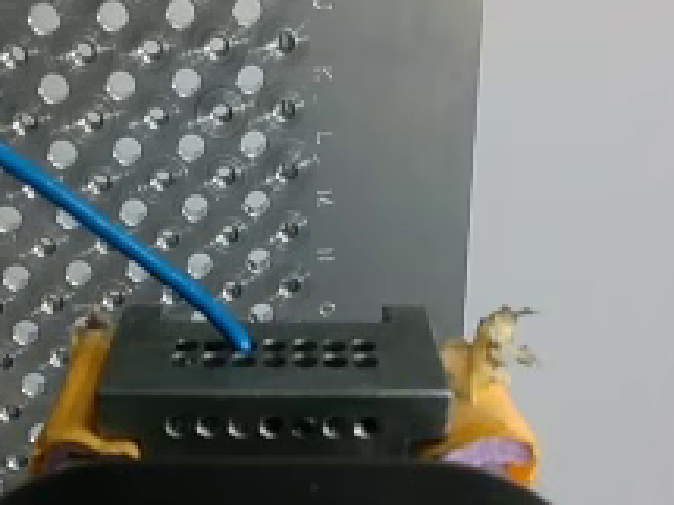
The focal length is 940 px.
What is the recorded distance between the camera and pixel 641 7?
1.308ft

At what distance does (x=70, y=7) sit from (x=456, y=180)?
0.136 meters

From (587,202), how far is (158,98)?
8.32 inches

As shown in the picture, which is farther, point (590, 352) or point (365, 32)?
point (590, 352)

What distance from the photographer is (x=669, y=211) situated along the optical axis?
0.434 m

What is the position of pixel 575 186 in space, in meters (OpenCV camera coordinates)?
(0.104, -0.028, 0.424)

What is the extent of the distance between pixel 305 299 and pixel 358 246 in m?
0.027

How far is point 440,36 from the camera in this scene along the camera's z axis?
30.7 centimetres

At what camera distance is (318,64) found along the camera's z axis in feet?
0.997

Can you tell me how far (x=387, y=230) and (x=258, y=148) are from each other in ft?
0.174

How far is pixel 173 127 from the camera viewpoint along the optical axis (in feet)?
0.995

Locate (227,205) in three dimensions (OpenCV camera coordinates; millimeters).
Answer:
(-37, -16, 315)

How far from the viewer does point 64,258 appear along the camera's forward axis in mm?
312

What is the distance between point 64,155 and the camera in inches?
11.86

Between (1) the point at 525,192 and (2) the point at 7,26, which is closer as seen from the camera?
(2) the point at 7,26

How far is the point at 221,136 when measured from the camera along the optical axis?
1.007 feet

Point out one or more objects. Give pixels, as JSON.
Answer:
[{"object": "black connector", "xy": [268, 377]}]

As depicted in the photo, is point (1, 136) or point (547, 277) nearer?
point (1, 136)
